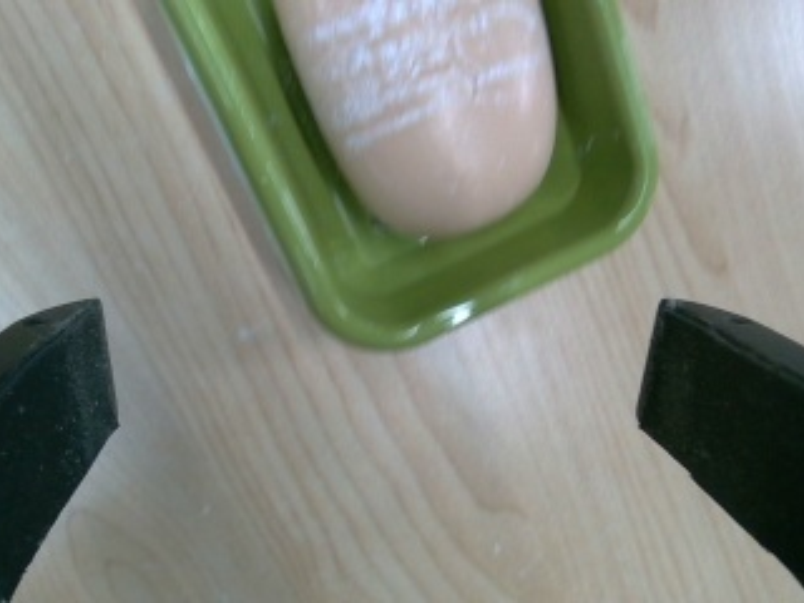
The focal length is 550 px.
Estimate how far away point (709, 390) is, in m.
0.08
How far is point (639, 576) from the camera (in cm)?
19.6
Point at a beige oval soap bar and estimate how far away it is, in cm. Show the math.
Location: (425, 71)
Opposite edges: (317, 118), (554, 118)
Size in the image = 554 - 317 = 237 px
Physical size ≈ 5.5 cm
Depth = focal length × physical size / size in the image = 550 × 5.5 / 237 = 12.8 cm
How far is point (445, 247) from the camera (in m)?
0.15
